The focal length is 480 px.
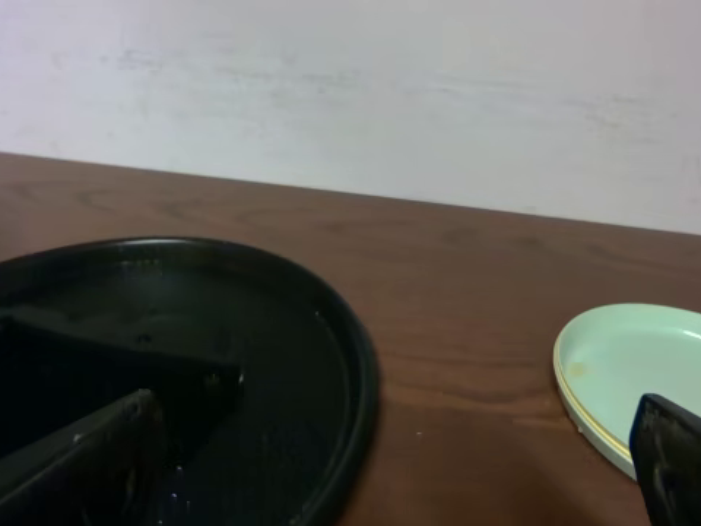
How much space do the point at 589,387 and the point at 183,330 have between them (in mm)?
295

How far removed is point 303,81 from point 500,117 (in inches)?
9.40

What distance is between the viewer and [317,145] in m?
0.61

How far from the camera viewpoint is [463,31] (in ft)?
1.66

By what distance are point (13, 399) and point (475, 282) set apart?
1.162 feet

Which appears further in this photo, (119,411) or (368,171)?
(368,171)

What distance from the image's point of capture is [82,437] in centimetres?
7.7

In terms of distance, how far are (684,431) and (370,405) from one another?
227 mm

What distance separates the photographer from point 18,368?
1.069 ft

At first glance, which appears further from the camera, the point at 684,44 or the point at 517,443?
the point at 684,44

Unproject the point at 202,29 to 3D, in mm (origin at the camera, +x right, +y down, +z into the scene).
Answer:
(-173, -275, 571)

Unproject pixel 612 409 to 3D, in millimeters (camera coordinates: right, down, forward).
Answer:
(171, 96, 294)

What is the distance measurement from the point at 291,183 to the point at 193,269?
25.0cm

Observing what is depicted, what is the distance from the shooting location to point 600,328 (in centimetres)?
35.6

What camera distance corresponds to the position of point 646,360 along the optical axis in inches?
13.14

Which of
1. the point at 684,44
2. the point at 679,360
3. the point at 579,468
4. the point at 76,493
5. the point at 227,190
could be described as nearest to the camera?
the point at 76,493

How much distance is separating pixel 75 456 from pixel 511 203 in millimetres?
578

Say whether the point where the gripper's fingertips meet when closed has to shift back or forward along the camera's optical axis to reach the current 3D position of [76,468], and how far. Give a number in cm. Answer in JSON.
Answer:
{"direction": "back", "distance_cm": 2.0}

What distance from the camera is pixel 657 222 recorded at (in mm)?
553

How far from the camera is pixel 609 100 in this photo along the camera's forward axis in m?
0.50

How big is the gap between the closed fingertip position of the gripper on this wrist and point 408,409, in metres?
0.22

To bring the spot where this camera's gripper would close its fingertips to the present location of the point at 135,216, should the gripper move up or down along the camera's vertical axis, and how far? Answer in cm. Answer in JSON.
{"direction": "up", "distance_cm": 8.5}

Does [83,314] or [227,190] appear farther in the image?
[227,190]

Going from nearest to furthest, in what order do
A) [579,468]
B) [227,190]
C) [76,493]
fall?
[76,493]
[579,468]
[227,190]

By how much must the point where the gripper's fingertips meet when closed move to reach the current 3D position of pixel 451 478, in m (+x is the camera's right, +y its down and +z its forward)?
(0.049, 0.087, 0.168)

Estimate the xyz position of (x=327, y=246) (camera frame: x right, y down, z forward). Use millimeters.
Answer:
(-22, -17, 492)

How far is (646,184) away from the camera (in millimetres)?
535
